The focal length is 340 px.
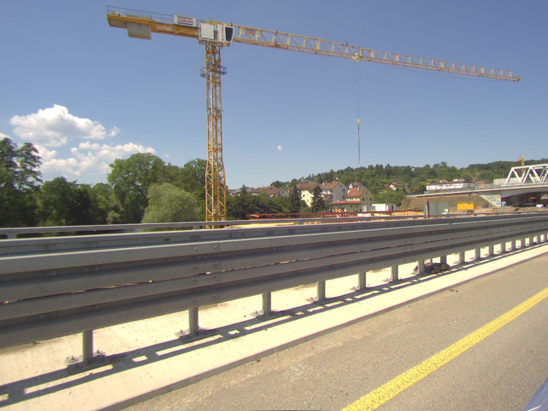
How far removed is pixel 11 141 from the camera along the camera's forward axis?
6052 centimetres

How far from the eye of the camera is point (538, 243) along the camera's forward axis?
11636 mm

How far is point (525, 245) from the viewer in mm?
11069

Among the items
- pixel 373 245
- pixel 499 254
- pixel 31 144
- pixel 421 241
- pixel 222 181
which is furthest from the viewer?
pixel 31 144

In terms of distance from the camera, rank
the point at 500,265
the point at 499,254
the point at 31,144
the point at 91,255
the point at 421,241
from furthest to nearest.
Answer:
the point at 31,144 → the point at 91,255 → the point at 499,254 → the point at 500,265 → the point at 421,241

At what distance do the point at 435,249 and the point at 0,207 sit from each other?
66.8 meters

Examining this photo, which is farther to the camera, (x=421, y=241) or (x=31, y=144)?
(x=31, y=144)

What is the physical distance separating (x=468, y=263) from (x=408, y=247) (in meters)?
2.92

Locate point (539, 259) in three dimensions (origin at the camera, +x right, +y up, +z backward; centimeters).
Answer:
(724, -140, -892)

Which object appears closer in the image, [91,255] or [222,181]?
[91,255]

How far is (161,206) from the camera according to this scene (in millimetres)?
66070

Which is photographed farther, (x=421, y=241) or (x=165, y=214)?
(x=165, y=214)

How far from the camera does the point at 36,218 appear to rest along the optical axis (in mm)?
71086

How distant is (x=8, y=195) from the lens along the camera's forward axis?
53.1 meters

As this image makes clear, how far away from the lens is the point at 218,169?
47260mm

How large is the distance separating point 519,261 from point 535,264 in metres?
0.35

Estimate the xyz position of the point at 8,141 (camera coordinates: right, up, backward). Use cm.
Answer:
(-4513, 1054, -6012)

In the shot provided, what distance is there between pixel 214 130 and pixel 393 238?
44115 millimetres

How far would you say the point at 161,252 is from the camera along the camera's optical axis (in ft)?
211

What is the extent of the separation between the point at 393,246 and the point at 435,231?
5.33ft

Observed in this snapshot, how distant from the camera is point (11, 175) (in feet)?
198

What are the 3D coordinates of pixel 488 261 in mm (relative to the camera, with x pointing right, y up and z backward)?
(5312, -1337, -8177)

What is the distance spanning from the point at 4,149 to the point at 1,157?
379cm
